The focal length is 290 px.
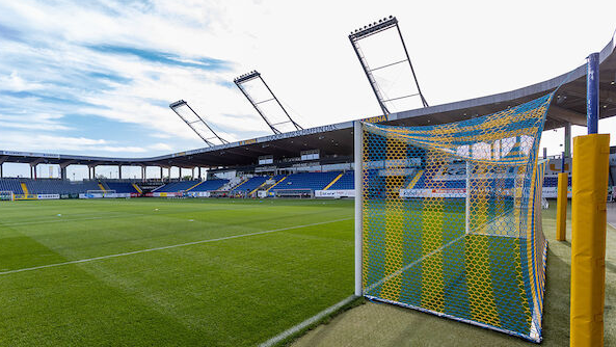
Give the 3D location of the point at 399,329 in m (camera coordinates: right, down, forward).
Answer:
(0.85, 1.46, 2.68)

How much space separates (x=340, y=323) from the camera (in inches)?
110

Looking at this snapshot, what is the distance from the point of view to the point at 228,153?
139 ft

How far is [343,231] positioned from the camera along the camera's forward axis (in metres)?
8.45

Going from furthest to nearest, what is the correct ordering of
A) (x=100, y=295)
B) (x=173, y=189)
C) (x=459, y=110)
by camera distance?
(x=173, y=189), (x=459, y=110), (x=100, y=295)

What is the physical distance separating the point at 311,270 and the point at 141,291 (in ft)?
7.57

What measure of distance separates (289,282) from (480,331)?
2.23 metres

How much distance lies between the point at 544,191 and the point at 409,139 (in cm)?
2452

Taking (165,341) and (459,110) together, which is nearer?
(165,341)

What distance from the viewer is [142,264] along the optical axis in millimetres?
4938

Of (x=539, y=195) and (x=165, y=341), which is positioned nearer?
(x=165, y=341)

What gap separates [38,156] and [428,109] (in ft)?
168

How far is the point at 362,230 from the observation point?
3.63 m

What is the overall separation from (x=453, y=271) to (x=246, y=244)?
13.8 ft

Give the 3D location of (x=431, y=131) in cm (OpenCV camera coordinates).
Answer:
(182, -62, 423)

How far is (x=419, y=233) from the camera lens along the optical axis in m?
7.78

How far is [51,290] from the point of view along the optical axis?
146 inches

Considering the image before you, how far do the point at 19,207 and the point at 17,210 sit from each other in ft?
15.3

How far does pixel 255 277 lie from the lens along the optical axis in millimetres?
4103

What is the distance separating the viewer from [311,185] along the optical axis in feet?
113

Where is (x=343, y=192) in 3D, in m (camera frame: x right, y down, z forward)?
(3.69, 2.02, 30.04)

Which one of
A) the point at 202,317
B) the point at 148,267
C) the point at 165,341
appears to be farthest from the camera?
the point at 148,267

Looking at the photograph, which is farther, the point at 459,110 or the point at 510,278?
the point at 459,110
